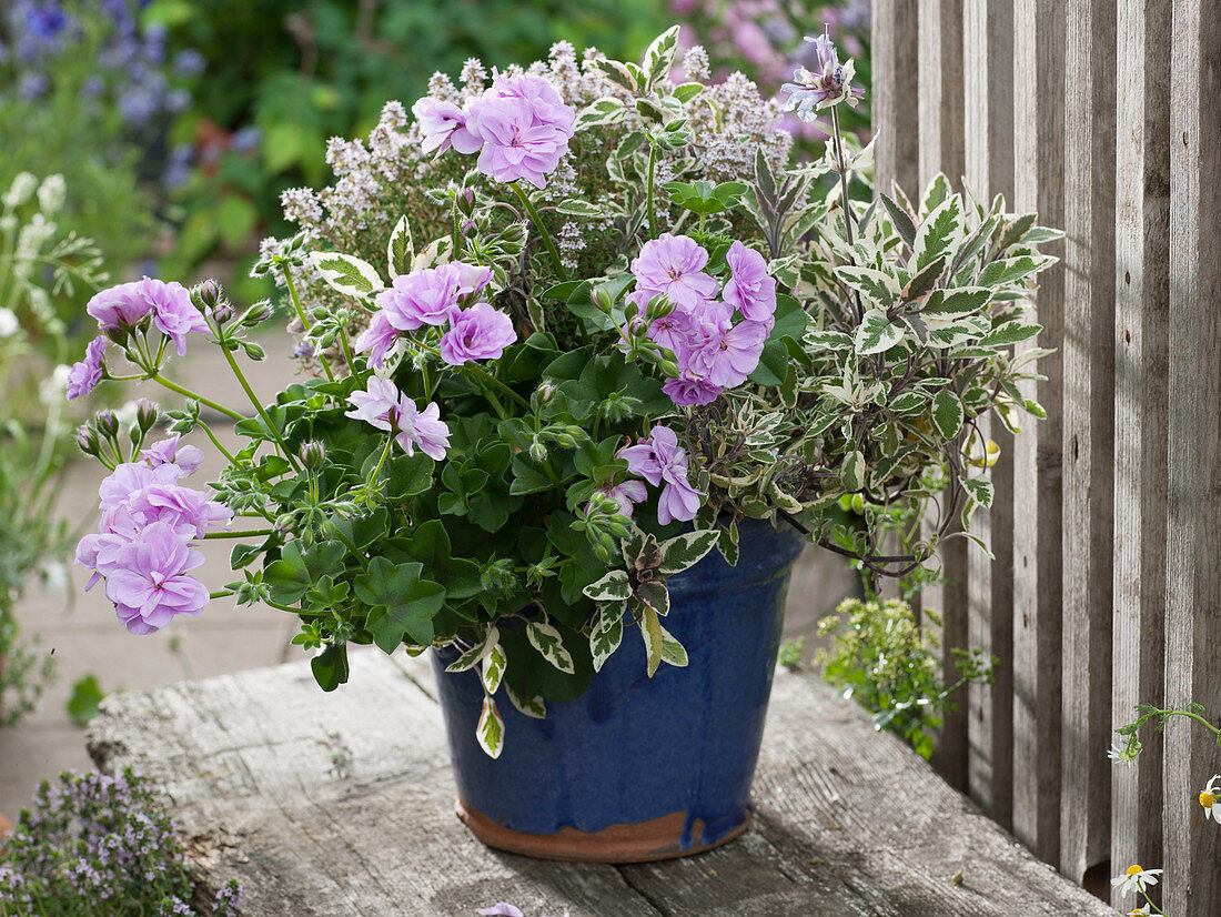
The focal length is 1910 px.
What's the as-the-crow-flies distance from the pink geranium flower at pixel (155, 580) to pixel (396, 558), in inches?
5.8 inches.
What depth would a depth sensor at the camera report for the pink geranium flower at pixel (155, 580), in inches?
41.1 inches.
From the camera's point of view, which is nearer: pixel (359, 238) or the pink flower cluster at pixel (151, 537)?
The pink flower cluster at pixel (151, 537).
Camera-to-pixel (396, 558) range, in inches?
44.4 inches.
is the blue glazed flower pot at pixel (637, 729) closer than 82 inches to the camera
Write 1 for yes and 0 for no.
1
